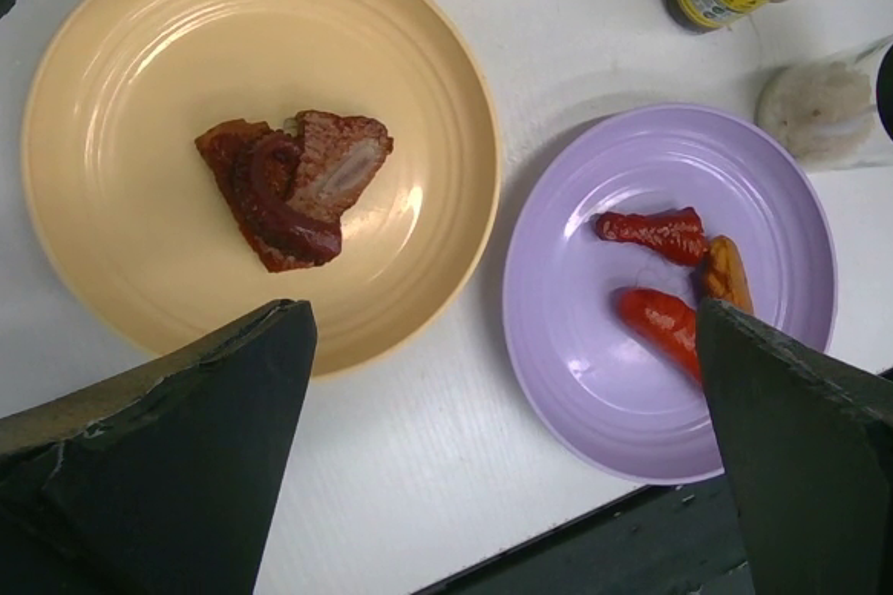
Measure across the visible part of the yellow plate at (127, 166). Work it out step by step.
True span ≈ 19.9 cm
Edges: (23, 115), (499, 182)
Span in the image = √((499 − 23)² + (182 − 115)²) = 481 px
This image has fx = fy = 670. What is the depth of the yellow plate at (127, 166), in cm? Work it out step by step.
Depth = focal length × true span ÷ span in the image = 670 × 19.9 ÷ 481 = 27.7 cm
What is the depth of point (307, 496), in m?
0.32
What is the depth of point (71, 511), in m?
0.07
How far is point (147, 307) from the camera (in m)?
0.29
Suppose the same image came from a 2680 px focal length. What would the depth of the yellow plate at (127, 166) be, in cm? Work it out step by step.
Depth = focal length × true span ÷ span in the image = 2680 × 19.9 ÷ 481 = 110.9 cm
